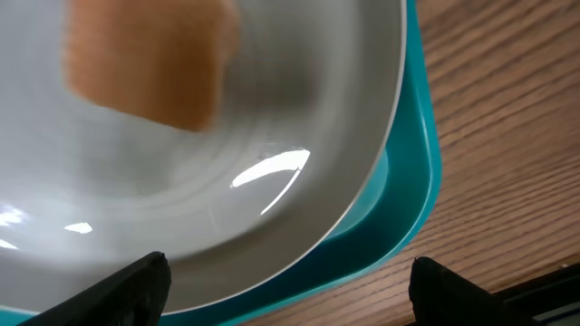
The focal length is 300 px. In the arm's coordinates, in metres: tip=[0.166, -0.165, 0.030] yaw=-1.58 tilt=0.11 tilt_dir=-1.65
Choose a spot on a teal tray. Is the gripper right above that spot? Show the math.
Teal tray: at (383, 221)
Where the gripper would land: (280, 210)
Error right in the image ~ 0.047 m
Error up in the image ~ -0.010 m
Image right, in the arm's axes = (cos(yaw), sin(yaw)) = (cos(-1.58), sin(-1.58)) = (-0.009, -1.000)
Image up, in the arm's axes = (-sin(yaw), cos(yaw)) = (1.000, -0.009)
Move = error right * image right + error up * image up = 0.047 * (-0.009, -1.000) + (-0.010) * (1.000, -0.009) = (-0.010, -0.047) m
Goal = tip + move = (0.166, -0.165) + (-0.010, -0.047) = (0.156, -0.212) m
Length of the move = sqrt((-0.010)**2 + (-0.047)**2) = 0.048 m
Lined up (within 0.02 m)? 0.048 >= 0.02, so no
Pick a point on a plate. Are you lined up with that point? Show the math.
Plate: at (123, 186)
Where the gripper would land: (280, 210)
Error right in the image ~ -0.061 m
Error up in the image ~ 0.013 m
Image right, in the arm's axes = (cos(yaw), sin(yaw)) = (cos(-1.58), sin(-1.58)) = (-0.009, -1.000)
Image up, in the arm's axes = (-sin(yaw), cos(yaw)) = (1.000, -0.009)
Move = error right * image right + error up * image up = -0.061 * (-0.009, -1.000) + 0.013 * (1.000, -0.009) = (0.014, 0.061) m
Goal = tip + move = (0.166, -0.165) + (0.014, 0.061) = (0.180, -0.104) m
Length of the move = sqrt(0.014**2 + 0.061**2) = 0.063 m
Lined up (within 0.02 m)? 0.063 >= 0.02, so no
